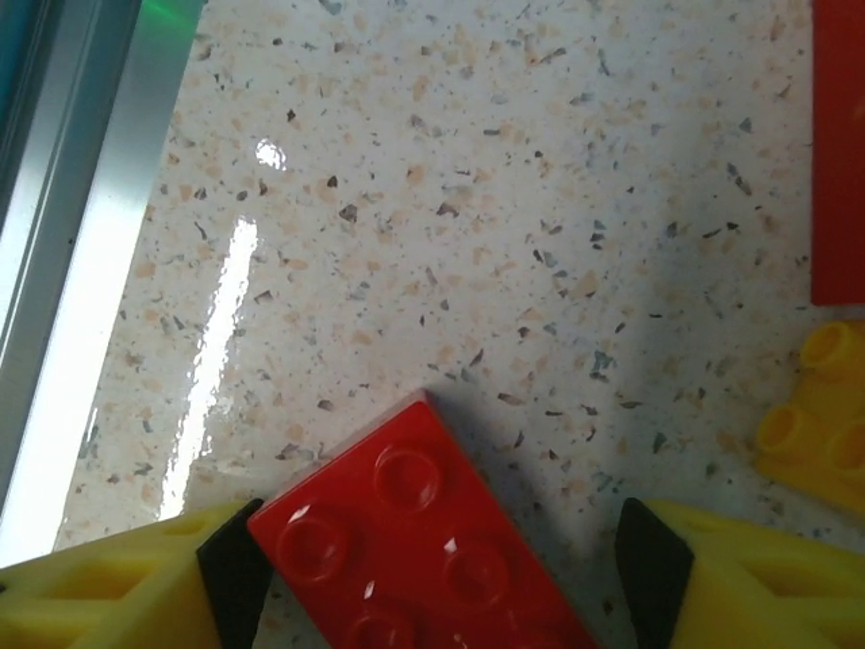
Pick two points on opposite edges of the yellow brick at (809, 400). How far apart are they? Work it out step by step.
Actual size ≈ 2.7 cm
Edges: (809, 337), (809, 494)
Size in pixels = 494 - 337 = 157 px
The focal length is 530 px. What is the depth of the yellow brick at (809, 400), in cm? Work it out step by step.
Depth = focal length · actual size / size in pixels = 530 · 2.7 / 157 = 9.1 cm
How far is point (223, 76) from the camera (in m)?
0.096
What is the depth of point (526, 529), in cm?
9.5
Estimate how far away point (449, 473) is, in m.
0.082
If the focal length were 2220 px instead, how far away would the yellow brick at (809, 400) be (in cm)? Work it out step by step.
Depth = focal length · actual size / size in pixels = 2220 · 2.7 / 157 = 38.2 cm
